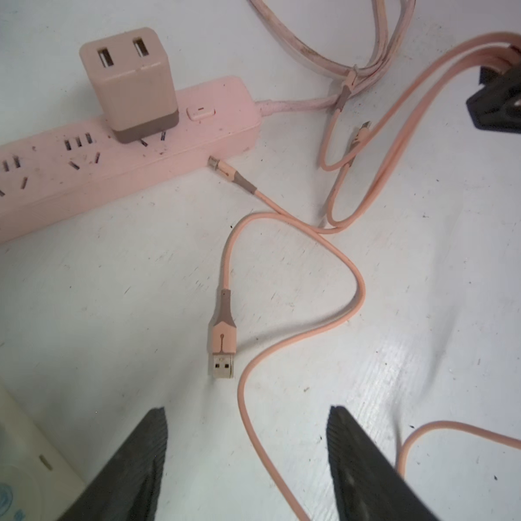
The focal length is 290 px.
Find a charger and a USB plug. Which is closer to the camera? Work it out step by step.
Charger: at (131, 86), depth: about 15.2 cm
USB plug: at (222, 356), depth: about 17.8 cm
Compare the depths: 15.2 < 17.8
Closer: charger
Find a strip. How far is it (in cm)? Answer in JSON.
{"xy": [41, 180], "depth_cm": 17.1}
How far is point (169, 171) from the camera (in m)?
0.198
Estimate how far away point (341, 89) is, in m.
0.246
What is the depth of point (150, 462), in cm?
7.9
